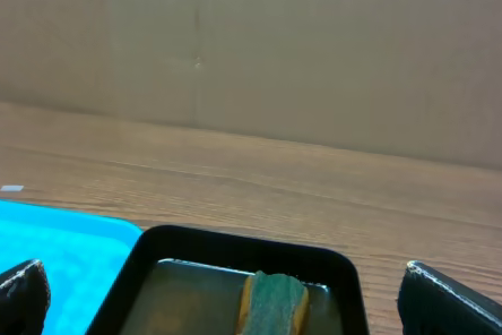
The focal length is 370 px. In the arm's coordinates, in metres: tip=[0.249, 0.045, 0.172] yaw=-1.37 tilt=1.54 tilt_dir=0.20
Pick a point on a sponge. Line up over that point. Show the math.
Sponge: at (271, 308)
Where the gripper would land: below the image
Offset right in the image ≈ 0.046 m
Offset up in the image ≈ 0.121 m
Image right, in the arm's axes = (cos(yaw), sin(yaw)) = (cos(-1.37), sin(-1.37)) = (0.199, -0.980)
Image up, in the arm's axes = (-sin(yaw), cos(yaw)) = (0.980, 0.199)
Move = offset right * image right + offset up * image up = 0.046 * (0.199, -0.980) + 0.121 * (0.980, 0.199) = (0.128, -0.021) m
New position = tip + move = (0.249, 0.045) + (0.128, -0.021) = (0.377, 0.024) m
Distance to move = sqrt(0.128^2 + (-0.021)^2) = 0.130 m
Lined up already (within 0.02 m)? 0.130 >= 0.02, so no
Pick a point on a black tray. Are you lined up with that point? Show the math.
Black tray: at (146, 272)
Where the gripper would land: below the image
Offset right in the image ≈ -0.057 m
Offset up in the image ≈ 0.176 m
Image right, in the arm's axes = (cos(yaw), sin(yaw)) = (cos(-1.37), sin(-1.37)) = (0.199, -0.980)
Image up, in the arm's axes = (-sin(yaw), cos(yaw)) = (0.980, 0.199)
Move = offset right * image right + offset up * image up = -0.057 * (0.199, -0.980) + 0.176 * (0.980, 0.199) = (0.161, 0.091) m
New position = tip + move = (0.249, 0.045) + (0.161, 0.091) = (0.410, 0.136) m
Distance to move = sqrt(0.161^2 + 0.091^2) = 0.185 m
Lined up (within 0.02 m)? 0.185 >= 0.02, so no
